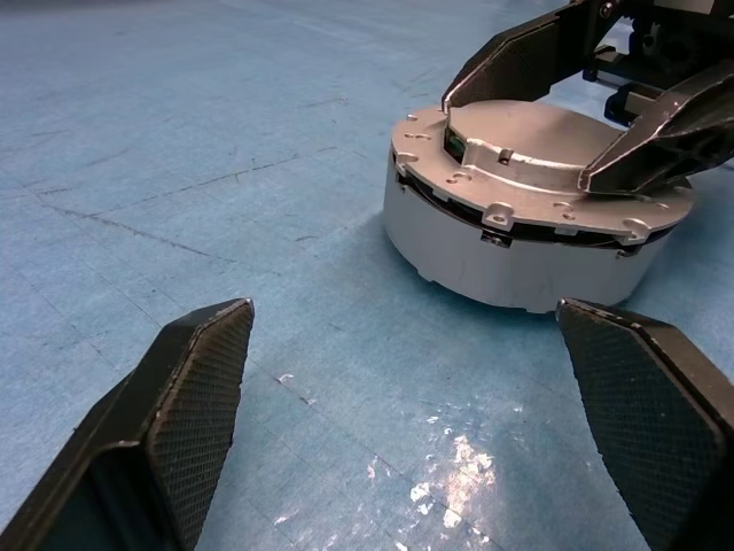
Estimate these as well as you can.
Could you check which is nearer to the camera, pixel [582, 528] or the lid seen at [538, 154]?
Closer: pixel [582, 528]
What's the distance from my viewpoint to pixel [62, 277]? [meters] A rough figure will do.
Pixel [62, 277] sits about 0.14 meters away.
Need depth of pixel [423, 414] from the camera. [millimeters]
Somewhere near 112 millimeters.
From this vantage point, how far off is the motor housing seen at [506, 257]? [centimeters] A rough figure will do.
Close to 12 centimeters.
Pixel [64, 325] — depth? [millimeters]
I'd say 123 millimeters.
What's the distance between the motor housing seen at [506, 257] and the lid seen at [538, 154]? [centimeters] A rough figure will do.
Somewhere around 3 centimeters.
